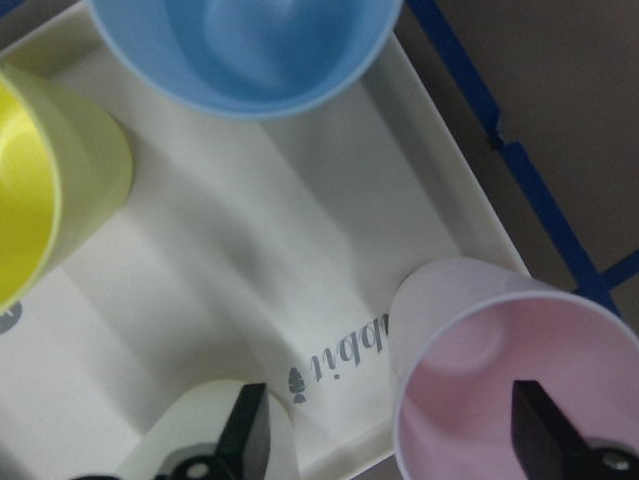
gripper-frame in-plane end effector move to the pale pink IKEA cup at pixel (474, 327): 0.043 m to the right / 0.003 m up.
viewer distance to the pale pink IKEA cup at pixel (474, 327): 0.225 m.
